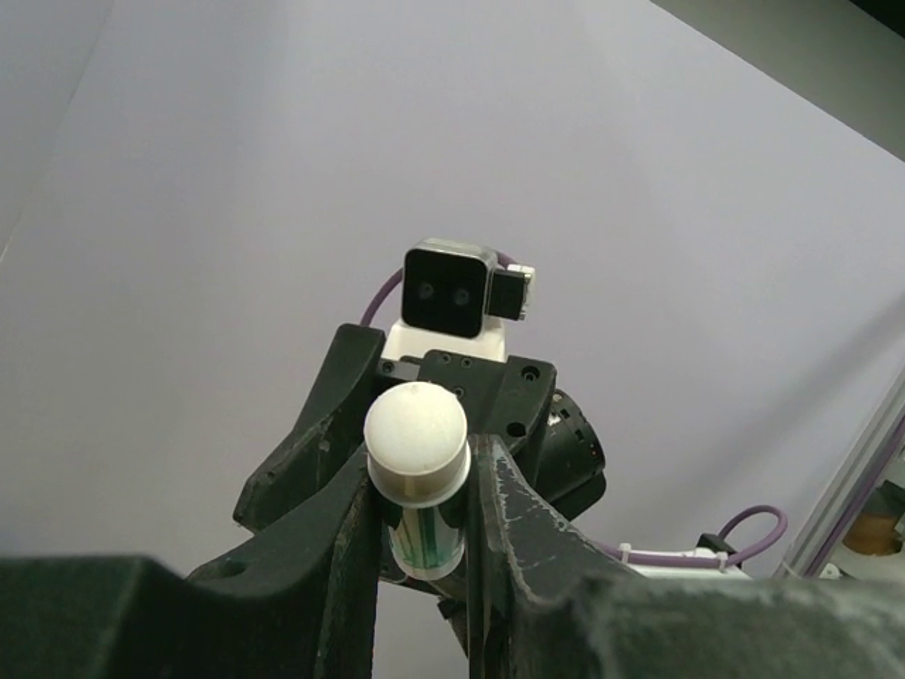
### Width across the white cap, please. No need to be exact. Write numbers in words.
Seventeen millimetres

